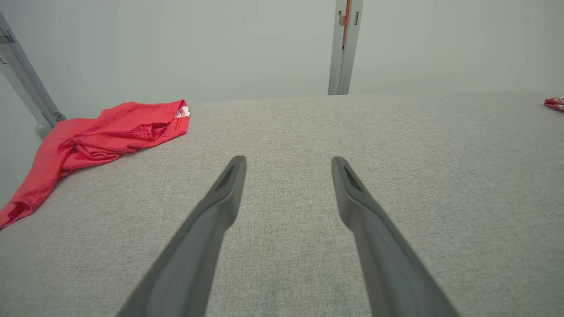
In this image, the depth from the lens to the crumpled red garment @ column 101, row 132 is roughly 30cm.
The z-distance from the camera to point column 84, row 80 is 69cm.
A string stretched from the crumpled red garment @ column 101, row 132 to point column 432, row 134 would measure 47cm.
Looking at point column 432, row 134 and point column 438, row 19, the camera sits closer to point column 432, row 134.
